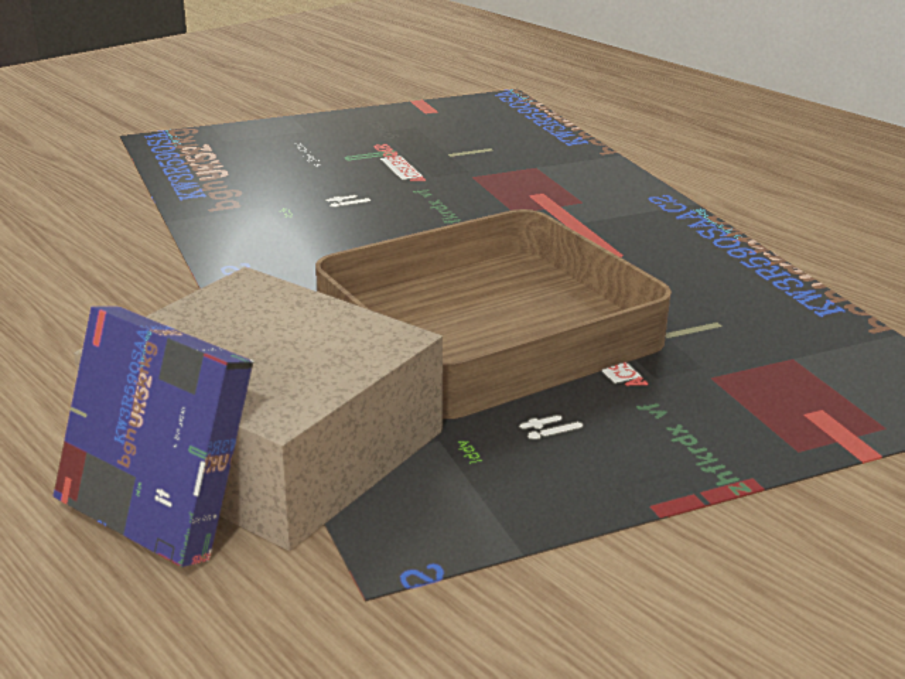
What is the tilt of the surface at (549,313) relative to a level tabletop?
0°
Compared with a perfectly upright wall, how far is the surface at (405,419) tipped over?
0°
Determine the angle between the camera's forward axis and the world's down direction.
61°
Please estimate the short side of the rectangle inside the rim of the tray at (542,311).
12.9 centimetres
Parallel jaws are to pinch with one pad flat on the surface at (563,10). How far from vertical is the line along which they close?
90°
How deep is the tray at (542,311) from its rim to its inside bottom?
2.7 centimetres
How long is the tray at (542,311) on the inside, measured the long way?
14.4 centimetres
